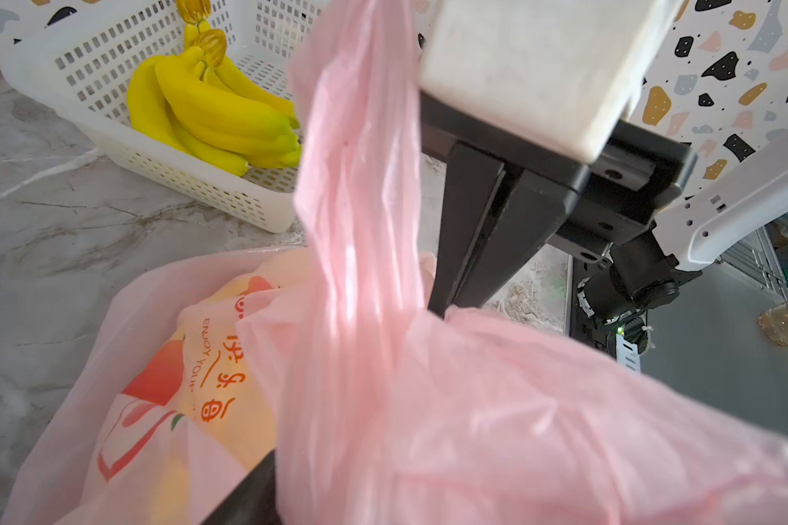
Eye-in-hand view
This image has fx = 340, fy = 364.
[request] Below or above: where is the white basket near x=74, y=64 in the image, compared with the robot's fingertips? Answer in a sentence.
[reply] In the image, the white basket near x=74, y=64 is above the robot's fingertips.
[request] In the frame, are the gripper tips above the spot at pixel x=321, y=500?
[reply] Yes.
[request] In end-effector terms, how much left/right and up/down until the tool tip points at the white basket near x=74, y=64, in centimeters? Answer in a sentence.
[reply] Lining the jaws up with the white basket requires a translation of 31.8 centimeters left and 10.2 centimeters up.
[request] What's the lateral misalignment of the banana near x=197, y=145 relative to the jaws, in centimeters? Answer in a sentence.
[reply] The lateral offset of the banana near x=197, y=145 from the gripper fingertips is 24.2 centimeters left.
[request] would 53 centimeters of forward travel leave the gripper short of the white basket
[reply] no
